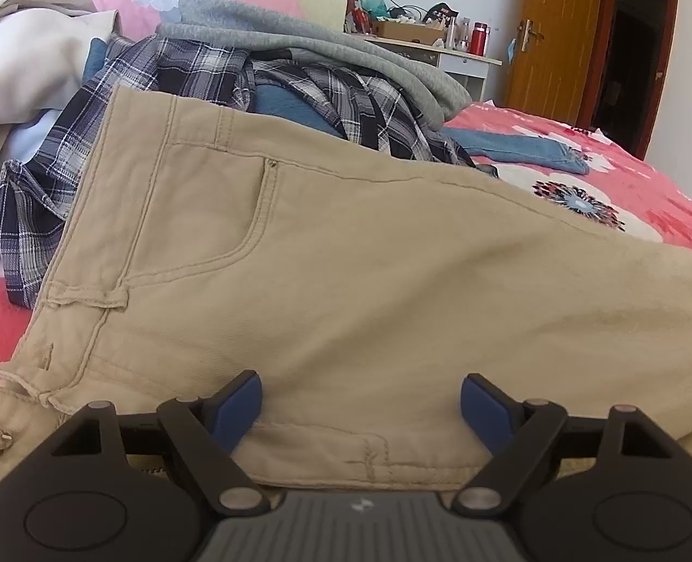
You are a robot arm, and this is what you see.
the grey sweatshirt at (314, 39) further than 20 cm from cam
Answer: Yes.
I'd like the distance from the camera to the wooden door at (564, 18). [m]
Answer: The z-distance from the camera to the wooden door at (564, 18) is 1.826 m.
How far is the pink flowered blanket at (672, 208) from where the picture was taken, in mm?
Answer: Relative to the camera, the pink flowered blanket at (672, 208) sits at a depth of 550 mm.
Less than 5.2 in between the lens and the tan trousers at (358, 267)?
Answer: No.
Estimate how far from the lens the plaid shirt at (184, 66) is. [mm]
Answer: From where the picture was taken, the plaid shirt at (184, 66) is about 248 mm away.
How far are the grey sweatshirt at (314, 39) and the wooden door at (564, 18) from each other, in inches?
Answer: In the real scene, the grey sweatshirt at (314, 39) and the wooden door at (564, 18) are separated by 96.4 in, point to point.
